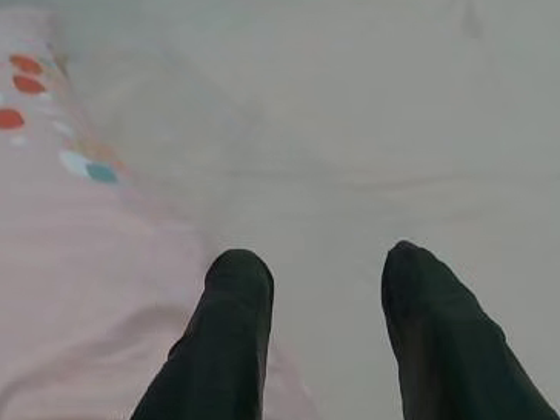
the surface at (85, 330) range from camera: 31 centimetres.
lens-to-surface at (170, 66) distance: 73 centimetres.
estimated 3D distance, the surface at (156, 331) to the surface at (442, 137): 35 centimetres.
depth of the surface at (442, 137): 57 centimetres.
